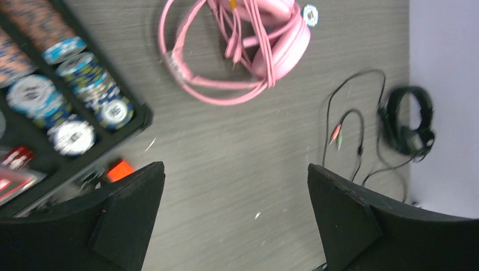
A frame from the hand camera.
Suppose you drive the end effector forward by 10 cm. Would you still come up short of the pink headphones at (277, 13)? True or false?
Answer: true
